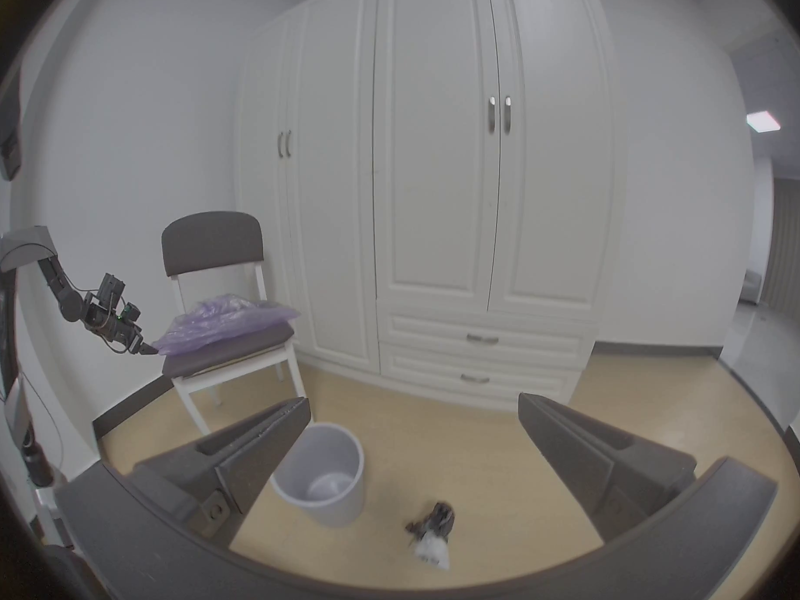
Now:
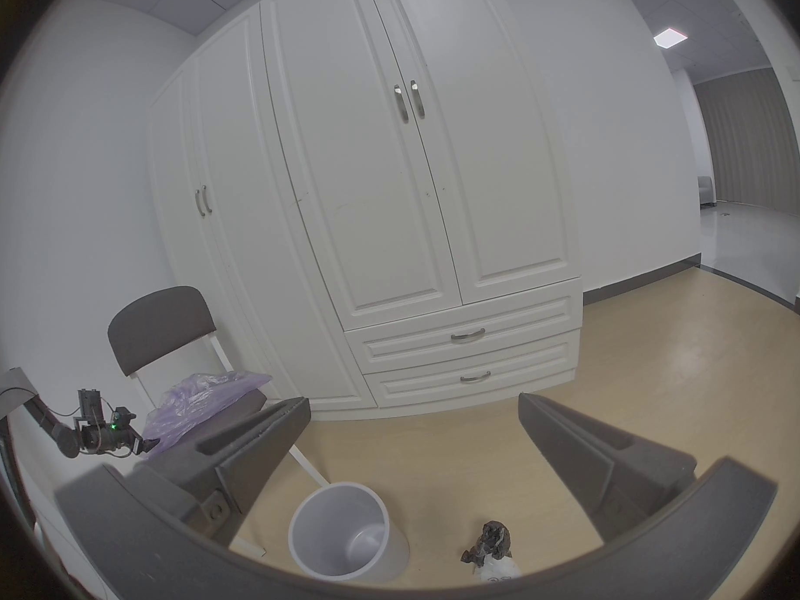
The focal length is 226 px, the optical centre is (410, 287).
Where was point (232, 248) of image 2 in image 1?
[299, 194]
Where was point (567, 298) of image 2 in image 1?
[580, 339]
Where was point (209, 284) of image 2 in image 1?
[267, 219]
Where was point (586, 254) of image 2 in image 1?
[615, 306]
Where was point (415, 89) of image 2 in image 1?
[508, 105]
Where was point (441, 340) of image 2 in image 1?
[458, 335]
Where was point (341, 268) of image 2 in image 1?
[393, 244]
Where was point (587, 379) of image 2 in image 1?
hidden
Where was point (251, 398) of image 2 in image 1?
[278, 330]
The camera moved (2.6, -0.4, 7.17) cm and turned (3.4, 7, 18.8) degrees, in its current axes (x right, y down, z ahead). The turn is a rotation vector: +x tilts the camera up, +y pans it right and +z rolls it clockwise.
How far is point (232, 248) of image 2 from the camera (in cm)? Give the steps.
Same point in image 1: (299, 194)
Lens distortion: too large to triangulate
Depth by eye ≈ 67.6 cm
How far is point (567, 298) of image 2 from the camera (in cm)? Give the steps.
Same point in image 1: (580, 339)
Lens distortion: too large to triangulate
Depth by eye ≈ 63.3 cm
